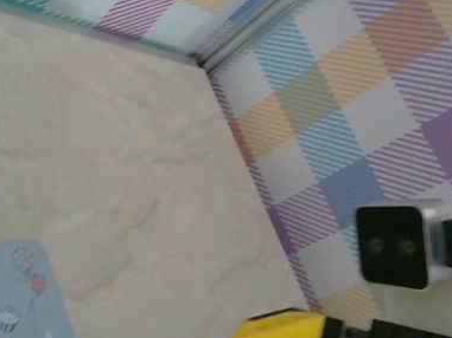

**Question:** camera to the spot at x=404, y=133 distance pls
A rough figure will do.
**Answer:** 70 centimeters

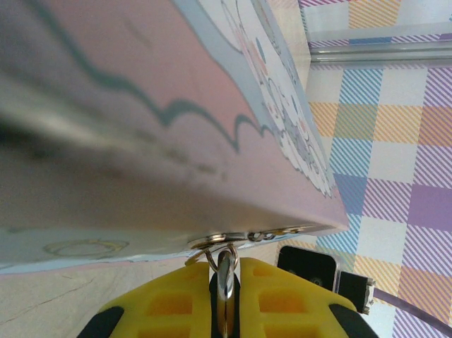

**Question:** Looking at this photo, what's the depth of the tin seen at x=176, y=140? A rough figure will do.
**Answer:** 5 centimeters

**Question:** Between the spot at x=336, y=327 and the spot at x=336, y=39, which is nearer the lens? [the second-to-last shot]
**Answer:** The spot at x=336, y=327

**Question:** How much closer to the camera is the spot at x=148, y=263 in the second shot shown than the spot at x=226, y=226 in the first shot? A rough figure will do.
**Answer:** 43 centimeters

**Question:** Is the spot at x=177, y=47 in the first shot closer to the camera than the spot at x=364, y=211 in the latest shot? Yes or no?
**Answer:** No

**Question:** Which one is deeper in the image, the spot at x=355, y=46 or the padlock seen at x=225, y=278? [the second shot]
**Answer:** The spot at x=355, y=46

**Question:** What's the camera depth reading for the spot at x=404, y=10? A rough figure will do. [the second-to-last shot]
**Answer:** 71 centimeters

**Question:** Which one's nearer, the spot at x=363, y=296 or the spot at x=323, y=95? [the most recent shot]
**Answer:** The spot at x=363, y=296

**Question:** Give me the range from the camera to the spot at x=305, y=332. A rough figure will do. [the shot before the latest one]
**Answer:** 22 centimeters

